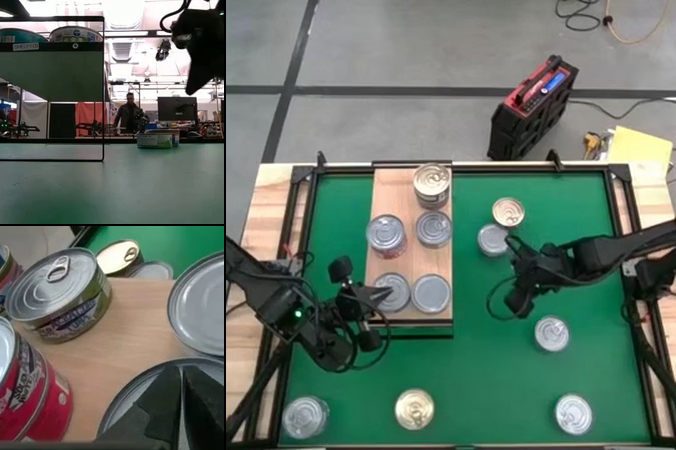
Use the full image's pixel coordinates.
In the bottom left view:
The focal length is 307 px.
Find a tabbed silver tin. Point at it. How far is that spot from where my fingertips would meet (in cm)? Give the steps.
Where the fingertips would meet: at (181, 377), depth ~ 11.0 cm
Tabbed silver tin: at (58, 293), depth ~ 24.5 cm
Forward = object depth - fingertip depth = 24.5 - 11.0 = 13.5 cm
Right of the fingertips ~ -8.6 cm
Down from the fingertips ~ -4.4 cm
Total distance = sqrt(forward**2 + right**2 + down**2) = sqrt(13.5**2 + (-8.6)**2 + (-4.4)**2) = 16.6 cm
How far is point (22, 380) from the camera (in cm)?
16.4
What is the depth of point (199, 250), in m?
0.508
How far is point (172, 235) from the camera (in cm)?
56.4
